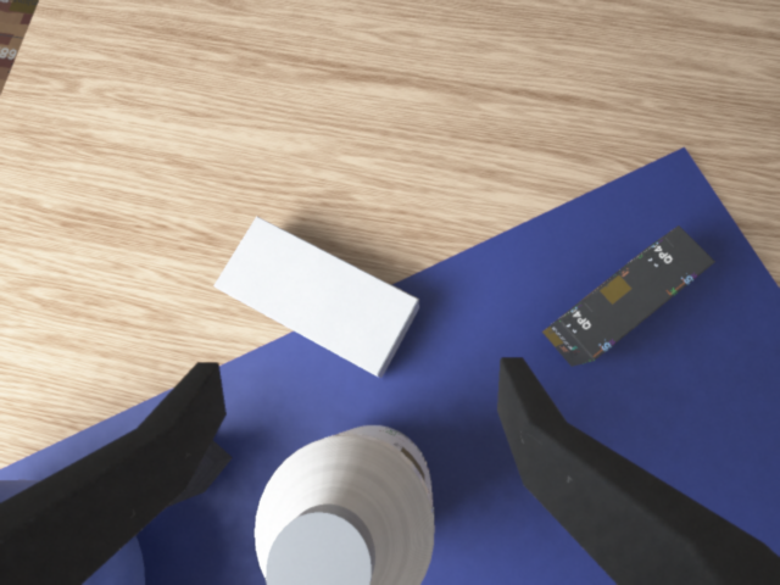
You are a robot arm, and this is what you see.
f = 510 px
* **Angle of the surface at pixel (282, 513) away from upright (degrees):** 33
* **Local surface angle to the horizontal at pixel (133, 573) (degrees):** 80
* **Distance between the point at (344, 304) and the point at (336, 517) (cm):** 15.5
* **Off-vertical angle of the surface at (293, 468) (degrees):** 33
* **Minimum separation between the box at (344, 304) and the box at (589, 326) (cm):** 7.5
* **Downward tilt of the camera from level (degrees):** 77
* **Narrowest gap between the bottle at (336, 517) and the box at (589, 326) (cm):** 10.0
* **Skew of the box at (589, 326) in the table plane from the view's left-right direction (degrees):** 38
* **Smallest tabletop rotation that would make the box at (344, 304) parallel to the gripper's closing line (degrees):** 29
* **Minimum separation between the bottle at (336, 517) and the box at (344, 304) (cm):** 2.7
